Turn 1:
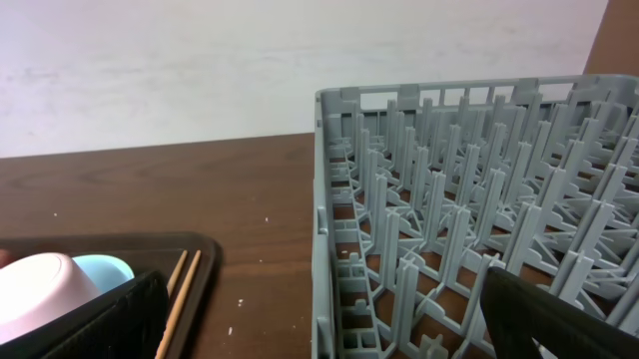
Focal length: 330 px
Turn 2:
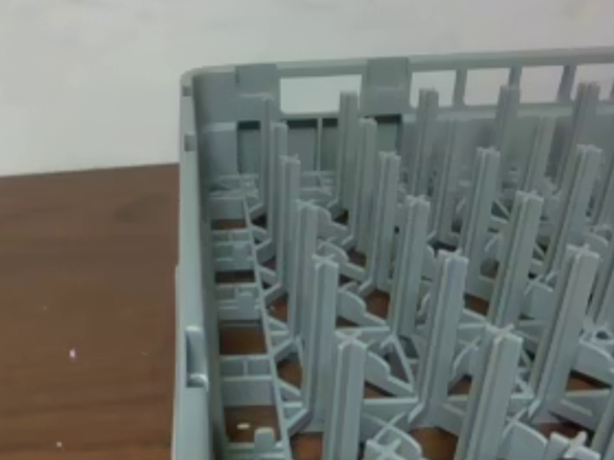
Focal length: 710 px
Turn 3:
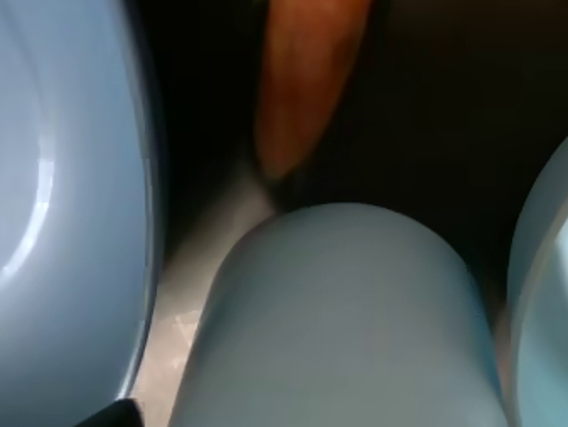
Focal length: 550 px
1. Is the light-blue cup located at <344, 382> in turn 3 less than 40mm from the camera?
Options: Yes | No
No
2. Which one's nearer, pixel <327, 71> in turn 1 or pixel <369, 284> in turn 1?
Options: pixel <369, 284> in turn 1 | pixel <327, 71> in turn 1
pixel <369, 284> in turn 1
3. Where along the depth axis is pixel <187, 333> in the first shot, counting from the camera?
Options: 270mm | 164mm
270mm
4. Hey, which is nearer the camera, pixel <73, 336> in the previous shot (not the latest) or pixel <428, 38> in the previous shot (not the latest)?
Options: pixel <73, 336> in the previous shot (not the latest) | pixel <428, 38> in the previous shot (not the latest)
pixel <73, 336> in the previous shot (not the latest)
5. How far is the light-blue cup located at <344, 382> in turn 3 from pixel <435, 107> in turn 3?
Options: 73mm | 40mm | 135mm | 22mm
73mm
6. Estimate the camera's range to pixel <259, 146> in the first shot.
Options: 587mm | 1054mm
587mm
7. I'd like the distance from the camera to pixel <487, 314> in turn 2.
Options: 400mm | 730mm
400mm
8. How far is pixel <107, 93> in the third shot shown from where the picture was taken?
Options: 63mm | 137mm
137mm
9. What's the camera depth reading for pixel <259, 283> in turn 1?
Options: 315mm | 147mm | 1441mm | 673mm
315mm
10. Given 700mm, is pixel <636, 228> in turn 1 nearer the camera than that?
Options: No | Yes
Yes
